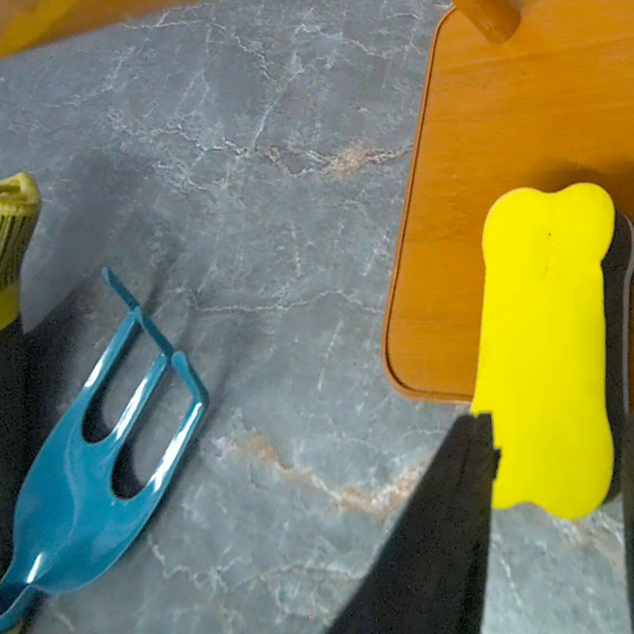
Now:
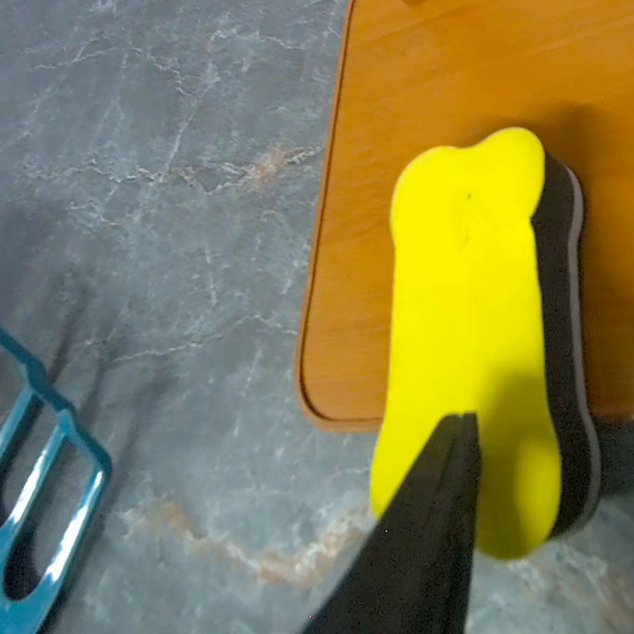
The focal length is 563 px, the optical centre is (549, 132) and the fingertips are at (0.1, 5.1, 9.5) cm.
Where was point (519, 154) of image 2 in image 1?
[594, 206]
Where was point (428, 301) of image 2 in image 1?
[512, 314]
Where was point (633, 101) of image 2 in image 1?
out of view
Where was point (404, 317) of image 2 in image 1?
[491, 323]
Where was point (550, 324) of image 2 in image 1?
[610, 348]
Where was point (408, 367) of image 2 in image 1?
[492, 365]
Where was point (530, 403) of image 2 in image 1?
[590, 407]
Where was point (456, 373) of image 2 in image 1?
[532, 376]
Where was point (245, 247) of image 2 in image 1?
[328, 229]
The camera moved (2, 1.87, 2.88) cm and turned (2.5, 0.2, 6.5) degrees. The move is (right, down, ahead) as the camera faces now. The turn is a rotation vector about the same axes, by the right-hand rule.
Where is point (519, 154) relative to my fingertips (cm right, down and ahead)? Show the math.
Match in image 1: (594, 206)
Lens distortion: small
With the camera's turn undone = (594, 206) rotated by (-2.5, -0.2, -6.5) degrees = (602, 226)
Disparity in x = 602 - 519 = 83 px
Pixels from centre = 602 - 549 = 53 px
Depth = (focal length × move right - pixels from centre × move ahead) / disparity = (563 × 2 - 53 × 2.88) / 83 = (1126 - 152.64) / 83 = 973.36 / 83 = 11.7 cm
Right of the camera = (x - centre x) × depth / focal length = (519 - 549) × 11.7 / 563 = -0.6 cm
Down from the camera = (y - centre y) × depth / focal length = (154 - 132) × 11.7 / 563 = 0.5 cm
From the fingertips = (right, down, depth) - fingertips = (-0.6, 0.5, 11.7) - (0.1, 5.1, 9.5) = (-0.7, -4.6, 2.2) cm
Between the fingers? no
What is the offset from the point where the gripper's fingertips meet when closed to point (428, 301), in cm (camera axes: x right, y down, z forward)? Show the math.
Match in image 1: (512, 314)
Lens distortion: small
With the camera's turn undone = (512, 314) rotated by (-2.5, -0.2, -6.5) degrees = (532, 345)
Disparity in x = 532 - 428 = 104 px
Pixels from centre = 532 - 549 = -17 px
Depth = (focal length × move right - pixels from centre × move ahead) / disparity = (563 × 2 - (-17) × 2.88) / 104 = (1126 - (-48.96)) / 104 = 1174.96 / 104 = 11.3 cm
Right of the camera ≈ -2.4 cm
Down from the camera ≈ 3.2 cm
From the fingertips = (right, down, depth) - fingertips = (-2.4, 3.2, 11.3) - (0.1, 5.1, 9.5) = (-2.5, -1.9, 1.8) cm
Between the fingers? no
